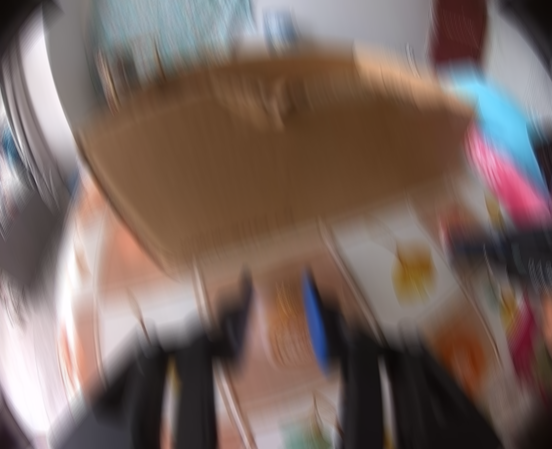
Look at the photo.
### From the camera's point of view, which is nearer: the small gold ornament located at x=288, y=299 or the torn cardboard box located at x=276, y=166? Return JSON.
{"estimate": "torn cardboard box"}

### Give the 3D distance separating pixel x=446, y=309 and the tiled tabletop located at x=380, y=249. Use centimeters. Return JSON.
{"estimate_cm": 7.5}

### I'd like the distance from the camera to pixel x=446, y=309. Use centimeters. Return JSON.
{"estimate_cm": 11.3}

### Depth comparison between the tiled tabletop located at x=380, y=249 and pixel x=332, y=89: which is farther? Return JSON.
{"estimate": "tiled tabletop located at x=380, y=249"}

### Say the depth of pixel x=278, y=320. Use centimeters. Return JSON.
{"estimate_cm": 12.0}

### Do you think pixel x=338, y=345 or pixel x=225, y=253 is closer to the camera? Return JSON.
{"estimate": "pixel x=338, y=345"}

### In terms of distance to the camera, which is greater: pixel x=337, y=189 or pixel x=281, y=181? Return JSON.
{"estimate": "pixel x=337, y=189"}

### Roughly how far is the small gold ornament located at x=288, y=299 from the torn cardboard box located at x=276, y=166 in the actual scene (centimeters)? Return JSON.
{"estimate_cm": 8.0}

